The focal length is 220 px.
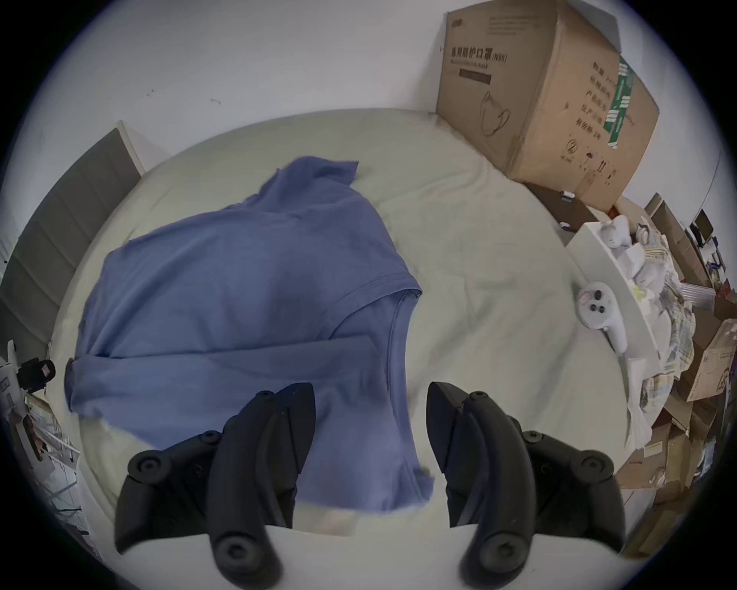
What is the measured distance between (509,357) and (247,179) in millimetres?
520

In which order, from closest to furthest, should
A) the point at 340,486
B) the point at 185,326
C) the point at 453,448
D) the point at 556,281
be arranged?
the point at 453,448, the point at 340,486, the point at 185,326, the point at 556,281

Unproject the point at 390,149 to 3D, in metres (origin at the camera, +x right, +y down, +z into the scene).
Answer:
(0.048, -0.323, 0.411)

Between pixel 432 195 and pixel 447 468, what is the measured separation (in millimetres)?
346

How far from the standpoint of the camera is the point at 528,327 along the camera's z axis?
20.5cm

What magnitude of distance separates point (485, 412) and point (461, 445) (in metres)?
0.018

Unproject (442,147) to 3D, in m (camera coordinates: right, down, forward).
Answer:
(0.182, -0.365, 0.438)

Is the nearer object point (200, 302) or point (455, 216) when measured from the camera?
point (200, 302)

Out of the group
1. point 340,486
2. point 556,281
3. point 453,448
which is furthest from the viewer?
point 556,281

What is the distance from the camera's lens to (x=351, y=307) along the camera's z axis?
0.675 feet

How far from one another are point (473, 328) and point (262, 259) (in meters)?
0.247

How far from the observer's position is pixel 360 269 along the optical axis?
22.5 centimetres

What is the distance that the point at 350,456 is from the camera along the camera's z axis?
0.447ft

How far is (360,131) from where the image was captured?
1.573 ft

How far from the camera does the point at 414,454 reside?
145 mm

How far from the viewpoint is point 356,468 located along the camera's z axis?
0.131 m

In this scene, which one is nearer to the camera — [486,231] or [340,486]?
[340,486]

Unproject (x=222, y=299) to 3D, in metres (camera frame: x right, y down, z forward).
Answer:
(-0.178, 0.005, 0.228)

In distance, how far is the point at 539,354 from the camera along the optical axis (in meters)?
0.189

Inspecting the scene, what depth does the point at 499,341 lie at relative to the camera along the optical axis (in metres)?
0.198

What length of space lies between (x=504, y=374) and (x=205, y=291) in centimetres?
35.9

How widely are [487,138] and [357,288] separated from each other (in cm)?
56.1
